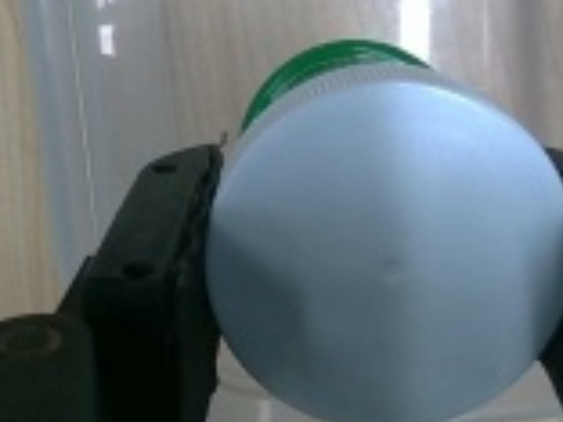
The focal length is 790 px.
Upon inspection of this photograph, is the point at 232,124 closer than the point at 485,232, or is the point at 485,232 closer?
the point at 485,232

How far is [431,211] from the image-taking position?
8.4 centimetres

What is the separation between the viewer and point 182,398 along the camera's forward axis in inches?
3.04

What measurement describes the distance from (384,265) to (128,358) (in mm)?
29

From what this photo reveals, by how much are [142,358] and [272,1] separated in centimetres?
14.9

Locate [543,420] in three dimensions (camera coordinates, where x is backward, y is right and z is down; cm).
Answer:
(-23.6, 7.8, 6.2)

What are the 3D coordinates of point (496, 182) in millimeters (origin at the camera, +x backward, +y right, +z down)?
(-84, 23, -3)

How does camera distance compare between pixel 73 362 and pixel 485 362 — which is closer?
pixel 73 362

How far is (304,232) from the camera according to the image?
85mm

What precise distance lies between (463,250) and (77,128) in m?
0.150

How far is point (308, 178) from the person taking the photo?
0.275 feet

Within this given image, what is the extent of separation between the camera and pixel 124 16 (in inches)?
8.13

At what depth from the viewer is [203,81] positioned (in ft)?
0.691

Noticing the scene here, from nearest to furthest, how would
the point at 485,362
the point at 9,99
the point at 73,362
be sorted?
the point at 73,362 → the point at 485,362 → the point at 9,99

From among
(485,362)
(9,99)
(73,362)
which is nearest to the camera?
(73,362)

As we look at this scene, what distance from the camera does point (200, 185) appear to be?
0.095 m

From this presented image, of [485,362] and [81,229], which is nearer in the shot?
[485,362]

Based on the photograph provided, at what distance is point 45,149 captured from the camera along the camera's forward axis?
8.43 inches

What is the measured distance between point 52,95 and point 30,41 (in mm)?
15

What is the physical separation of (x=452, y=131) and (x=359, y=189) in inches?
0.46

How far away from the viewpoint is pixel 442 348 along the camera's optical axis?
8.8 cm

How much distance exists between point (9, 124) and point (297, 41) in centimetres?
8.1

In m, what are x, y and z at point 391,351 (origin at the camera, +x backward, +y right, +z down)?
(-0.088, 0.012, 0.016)
